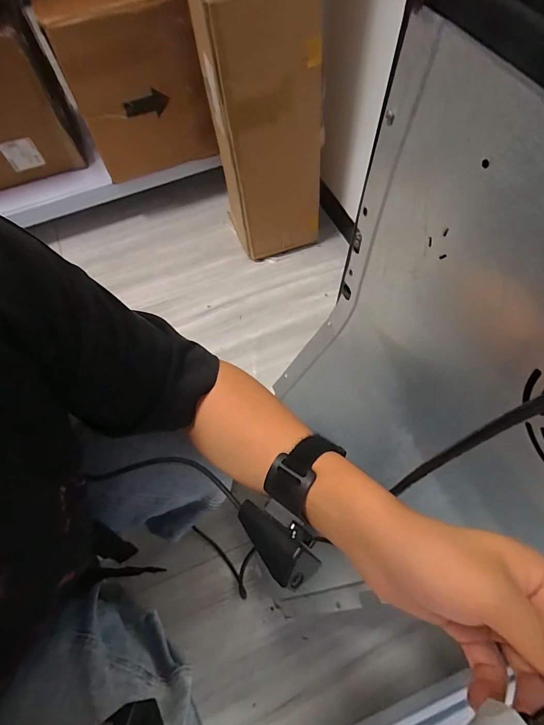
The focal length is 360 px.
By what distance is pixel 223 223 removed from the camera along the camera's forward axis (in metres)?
1.093

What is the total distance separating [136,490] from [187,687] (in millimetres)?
197

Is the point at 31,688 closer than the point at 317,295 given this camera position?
Yes

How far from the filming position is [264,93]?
68.0 centimetres

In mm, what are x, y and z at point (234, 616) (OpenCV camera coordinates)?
(-70, 464, 654)

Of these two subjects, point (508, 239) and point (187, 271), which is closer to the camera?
point (508, 239)

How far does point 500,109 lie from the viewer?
0.162 m

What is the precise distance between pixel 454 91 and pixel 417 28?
40mm

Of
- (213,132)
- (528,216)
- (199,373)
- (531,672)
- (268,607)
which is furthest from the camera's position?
(213,132)

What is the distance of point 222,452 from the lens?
0.307 m

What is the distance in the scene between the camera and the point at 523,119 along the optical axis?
0.156m

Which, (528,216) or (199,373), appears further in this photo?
(199,373)

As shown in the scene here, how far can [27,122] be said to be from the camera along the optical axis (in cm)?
87.7

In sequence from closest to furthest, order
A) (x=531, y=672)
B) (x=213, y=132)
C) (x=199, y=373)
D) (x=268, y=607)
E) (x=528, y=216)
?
(x=528, y=216)
(x=531, y=672)
(x=199, y=373)
(x=268, y=607)
(x=213, y=132)

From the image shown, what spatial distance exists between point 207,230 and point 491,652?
1.100 meters

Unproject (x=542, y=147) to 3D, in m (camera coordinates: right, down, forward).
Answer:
(0.111, -0.089, 0.154)

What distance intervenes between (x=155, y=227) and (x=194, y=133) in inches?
11.75

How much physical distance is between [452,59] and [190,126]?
919mm

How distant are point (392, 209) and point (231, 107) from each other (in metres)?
0.659

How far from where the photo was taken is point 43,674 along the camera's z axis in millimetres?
341

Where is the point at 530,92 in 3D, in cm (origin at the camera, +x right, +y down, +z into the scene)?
(10.3, -10.8, 14.9)

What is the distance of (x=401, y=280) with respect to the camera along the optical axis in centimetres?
27.7

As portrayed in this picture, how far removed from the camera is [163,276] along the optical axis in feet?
3.307
